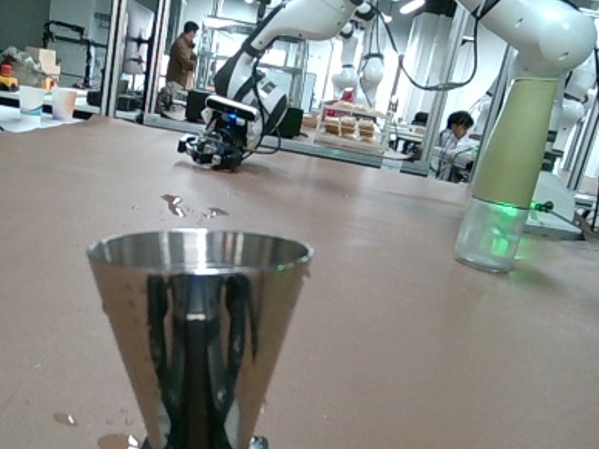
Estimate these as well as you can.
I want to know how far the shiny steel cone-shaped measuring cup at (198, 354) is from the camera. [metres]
0.106 metres.
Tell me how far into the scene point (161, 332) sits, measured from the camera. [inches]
4.1 inches.
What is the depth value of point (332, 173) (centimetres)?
152.1 centimetres.
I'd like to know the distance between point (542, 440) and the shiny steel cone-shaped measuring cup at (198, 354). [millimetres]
308 millimetres.
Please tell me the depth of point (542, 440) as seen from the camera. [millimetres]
350 millimetres.
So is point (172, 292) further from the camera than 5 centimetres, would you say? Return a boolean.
True
